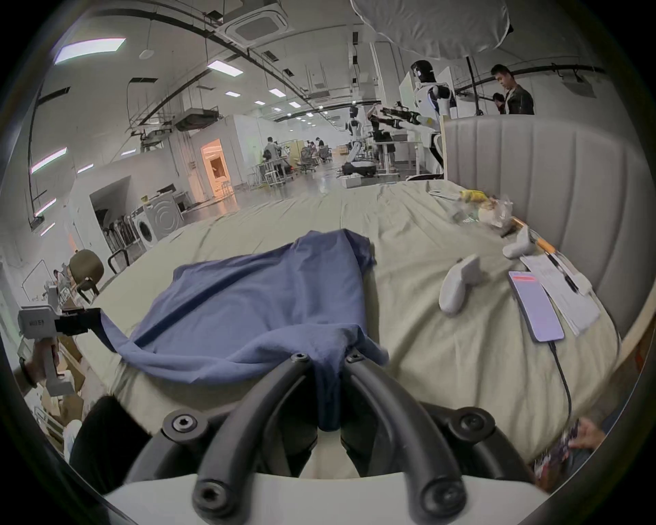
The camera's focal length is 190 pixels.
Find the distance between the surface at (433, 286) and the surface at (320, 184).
The Euclidean distance from the surface at (433, 286) to the surface at (320, 184) measures 4194 millimeters.
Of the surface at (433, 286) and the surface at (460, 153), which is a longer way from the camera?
Between the surface at (460, 153) and the surface at (433, 286), the one that lies farther from the camera is the surface at (460, 153).
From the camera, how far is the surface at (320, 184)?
From the viewpoint of this photo, the surface at (320, 184) is 4090 millimeters away.
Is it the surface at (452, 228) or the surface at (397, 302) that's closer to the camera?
Measured from the camera, the closer of the surface at (452, 228) and the surface at (397, 302) is the surface at (397, 302).
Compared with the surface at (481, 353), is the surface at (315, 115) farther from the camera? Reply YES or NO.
YES
